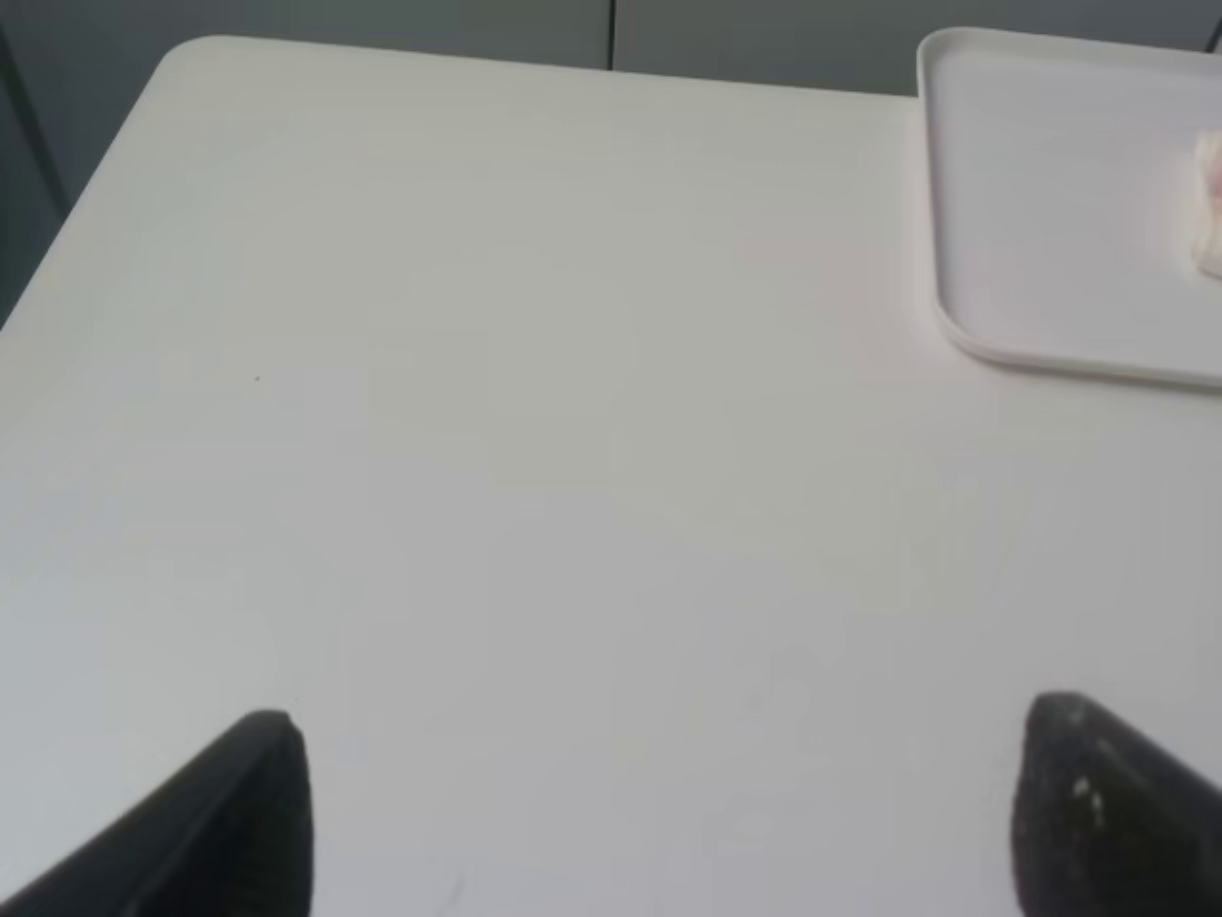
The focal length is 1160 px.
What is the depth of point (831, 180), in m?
0.60
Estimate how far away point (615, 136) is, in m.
0.62
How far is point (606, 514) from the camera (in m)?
0.46
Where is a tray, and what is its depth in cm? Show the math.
Position in the image: (1070, 213)
Edge pixels: (930, 210), (1207, 210)
Apparent span = 1207 - 930 = 277 px
Real span ≈ 14.3 cm
Distance = focal length × real span / apparent span = 1160 × 14.3 / 277 = 59.9 cm
